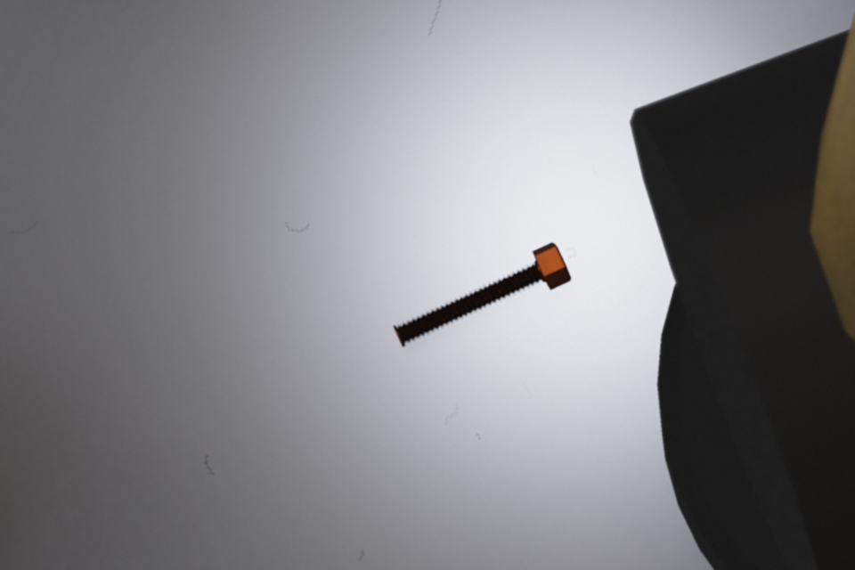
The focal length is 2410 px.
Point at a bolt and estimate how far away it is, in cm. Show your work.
Location: (541, 269)
Opposite edges: (397, 337), (564, 260)
Apparent size = √((564 - 397)² + (337 - 260)²) = 184 px
Real size ≈ 3.6 cm
Depth = focal length × real size / apparent size = 2410 × 3.6 / 184 = 47.2 cm
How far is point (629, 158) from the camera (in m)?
0.486
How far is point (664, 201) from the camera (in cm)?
35.4
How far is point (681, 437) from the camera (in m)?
0.437
